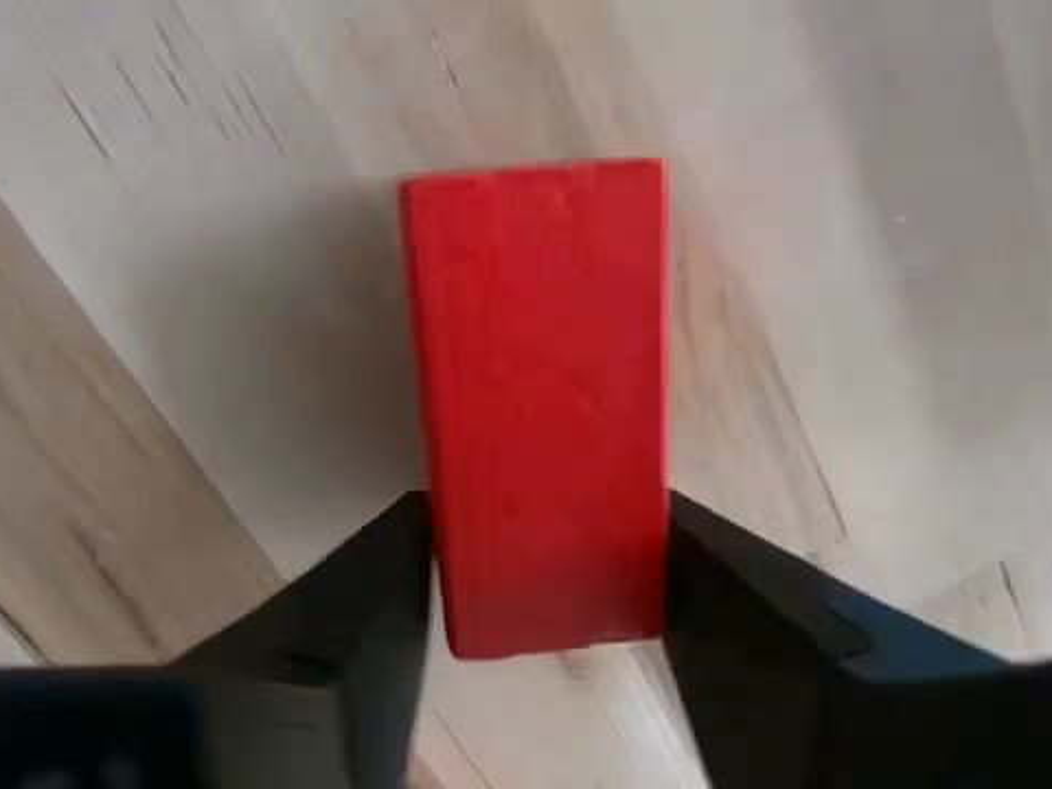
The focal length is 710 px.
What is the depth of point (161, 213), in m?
0.099
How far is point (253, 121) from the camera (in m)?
0.097
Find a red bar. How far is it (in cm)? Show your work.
Position in the image: (538, 395)
Edges: (532, 168), (569, 647)
Span in pixels = √((569 - 532)² + (647 - 168)²) = 480 px
Real span ≈ 5.8 cm
Distance from the camera = focal length × real span / span in pixels = 710 × 5.8 / 480 = 8.6 cm
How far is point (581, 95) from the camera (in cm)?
10.0
